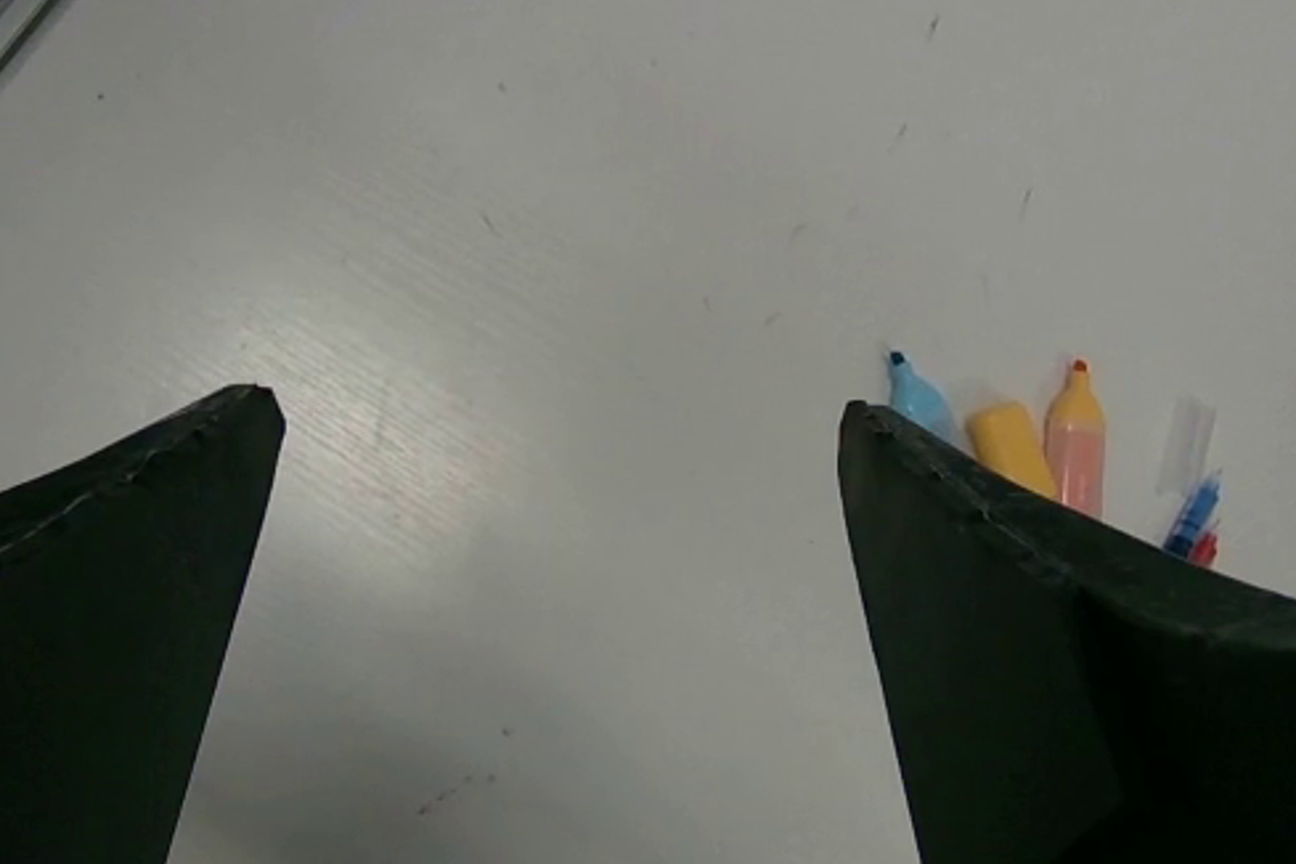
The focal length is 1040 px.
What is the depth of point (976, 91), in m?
0.458
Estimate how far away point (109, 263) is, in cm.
36.4
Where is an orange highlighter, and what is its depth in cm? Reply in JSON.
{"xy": [1074, 417], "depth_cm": 42.1}
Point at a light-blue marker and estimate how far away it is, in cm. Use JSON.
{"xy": [920, 390], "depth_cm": 41.2}
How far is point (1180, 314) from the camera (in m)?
0.456
